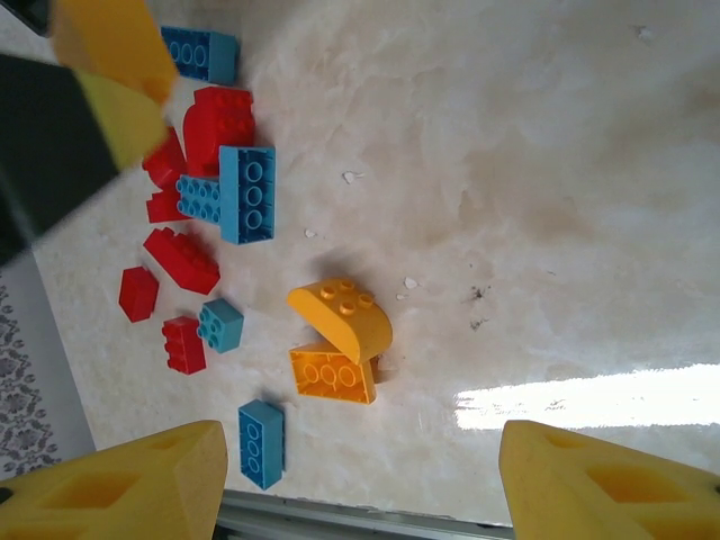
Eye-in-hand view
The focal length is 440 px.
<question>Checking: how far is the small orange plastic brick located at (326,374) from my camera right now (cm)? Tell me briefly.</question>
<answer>Approximately 28.0 centimetres.</answer>
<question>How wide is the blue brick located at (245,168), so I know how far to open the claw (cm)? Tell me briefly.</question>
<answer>About 3.5 centimetres, judging by the image.</answer>
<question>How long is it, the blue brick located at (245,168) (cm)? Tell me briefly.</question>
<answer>I'd guess 6.3 centimetres.</answer>
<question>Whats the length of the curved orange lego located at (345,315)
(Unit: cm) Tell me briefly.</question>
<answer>About 5.7 centimetres.</answer>
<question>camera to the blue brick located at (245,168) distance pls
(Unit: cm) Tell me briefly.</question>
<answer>It's about 28.5 centimetres away.</answer>
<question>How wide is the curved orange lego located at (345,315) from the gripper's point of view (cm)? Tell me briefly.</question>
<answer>My estimate is 3.5 centimetres.</answer>
